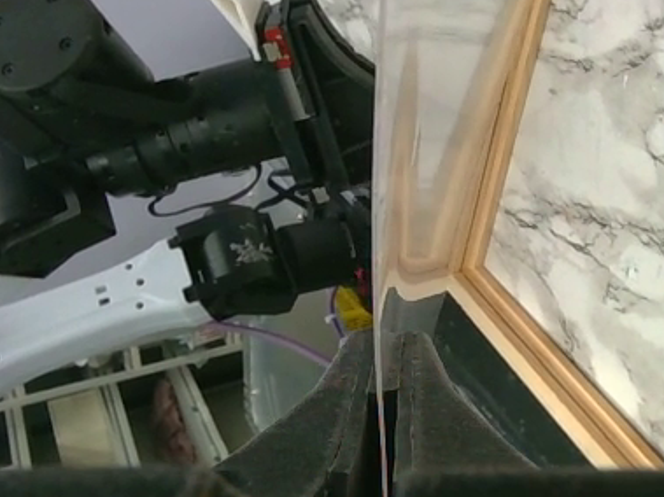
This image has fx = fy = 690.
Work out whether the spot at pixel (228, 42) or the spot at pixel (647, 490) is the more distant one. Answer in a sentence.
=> The spot at pixel (228, 42) is farther.
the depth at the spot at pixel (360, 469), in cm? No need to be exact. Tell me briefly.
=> Roughly 8 cm from the viewpoint.
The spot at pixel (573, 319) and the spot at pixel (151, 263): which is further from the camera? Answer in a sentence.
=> The spot at pixel (151, 263), it's more distant.
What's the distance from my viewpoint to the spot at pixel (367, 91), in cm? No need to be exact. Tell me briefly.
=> About 38 cm from the camera.
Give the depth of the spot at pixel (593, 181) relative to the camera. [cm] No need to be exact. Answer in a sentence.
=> That's 34 cm.
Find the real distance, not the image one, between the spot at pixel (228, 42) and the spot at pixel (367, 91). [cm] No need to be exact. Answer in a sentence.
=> It's about 45 cm.
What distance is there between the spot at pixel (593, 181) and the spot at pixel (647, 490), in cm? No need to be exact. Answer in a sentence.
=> The distance is about 34 cm.
